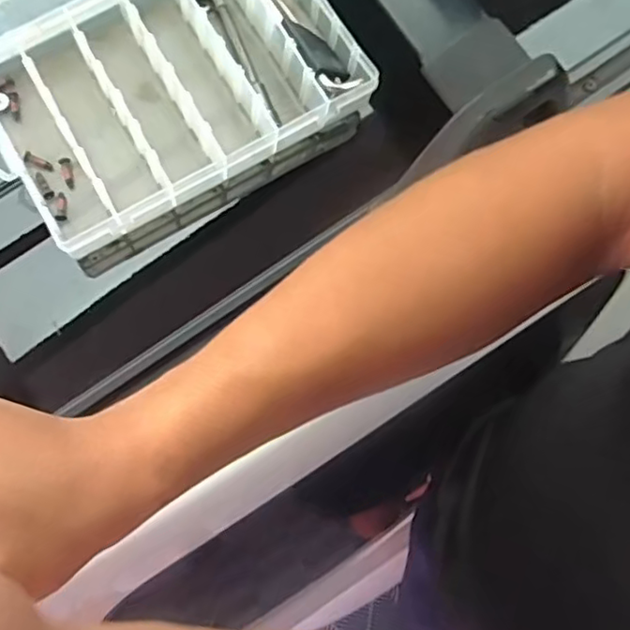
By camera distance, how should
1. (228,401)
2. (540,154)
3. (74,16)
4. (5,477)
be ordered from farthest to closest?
(74,16) > (540,154) > (228,401) > (5,477)

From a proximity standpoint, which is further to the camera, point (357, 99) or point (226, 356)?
point (357, 99)

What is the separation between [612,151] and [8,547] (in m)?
0.266

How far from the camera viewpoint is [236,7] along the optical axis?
531 millimetres

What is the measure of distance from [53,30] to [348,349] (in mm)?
394

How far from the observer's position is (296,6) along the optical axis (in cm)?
54.2

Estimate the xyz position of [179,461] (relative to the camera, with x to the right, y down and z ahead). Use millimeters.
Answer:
(-55, 59, 239)

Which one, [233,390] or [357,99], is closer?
[233,390]

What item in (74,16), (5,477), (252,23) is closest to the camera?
(5,477)

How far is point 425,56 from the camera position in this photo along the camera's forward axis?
19.27 inches

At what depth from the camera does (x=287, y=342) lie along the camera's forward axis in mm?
256

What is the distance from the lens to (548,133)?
281mm

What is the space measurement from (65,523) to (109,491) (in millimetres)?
20

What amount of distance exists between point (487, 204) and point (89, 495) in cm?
19.5

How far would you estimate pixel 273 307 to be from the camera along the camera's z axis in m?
0.265

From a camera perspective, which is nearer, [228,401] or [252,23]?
[228,401]

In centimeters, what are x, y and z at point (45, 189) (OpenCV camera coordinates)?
(-21.6, -9.8, 47.3)

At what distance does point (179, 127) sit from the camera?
50.4cm

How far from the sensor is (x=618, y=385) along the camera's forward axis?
356 millimetres

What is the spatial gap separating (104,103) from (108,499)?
14.78 inches

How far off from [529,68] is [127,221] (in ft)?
1.039

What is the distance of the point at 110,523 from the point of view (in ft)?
0.732

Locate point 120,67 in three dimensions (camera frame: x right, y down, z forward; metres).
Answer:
(-0.164, -0.203, 0.507)
